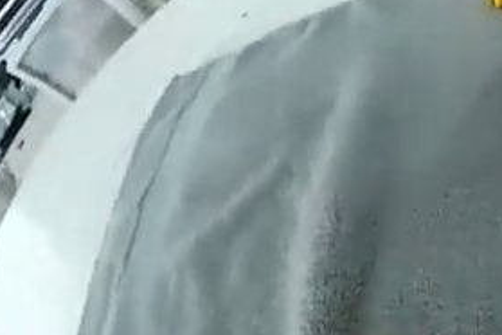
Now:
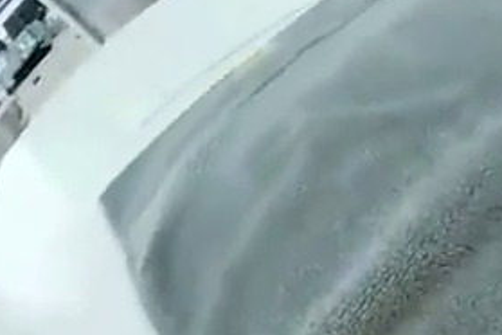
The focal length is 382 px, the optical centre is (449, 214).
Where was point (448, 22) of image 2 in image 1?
[335, 31]
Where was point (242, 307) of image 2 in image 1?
[174, 309]
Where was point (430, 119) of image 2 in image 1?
[305, 127]
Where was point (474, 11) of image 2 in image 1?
[358, 15]
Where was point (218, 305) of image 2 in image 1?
[160, 311]
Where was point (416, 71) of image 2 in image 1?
[301, 85]
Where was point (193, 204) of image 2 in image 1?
[142, 234]
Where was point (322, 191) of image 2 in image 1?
[225, 206]
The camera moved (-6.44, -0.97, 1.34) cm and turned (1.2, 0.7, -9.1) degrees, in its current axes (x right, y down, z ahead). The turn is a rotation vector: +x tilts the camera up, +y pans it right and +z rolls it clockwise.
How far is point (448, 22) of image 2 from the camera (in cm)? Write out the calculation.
In image 1: (335, 31)
Lens distortion: too large to triangulate
Estimated depth ≈ 23.7 cm
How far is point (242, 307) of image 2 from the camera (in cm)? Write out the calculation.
In image 1: (174, 309)
Lens distortion: too large to triangulate
Estimated depth ≈ 14.2 cm
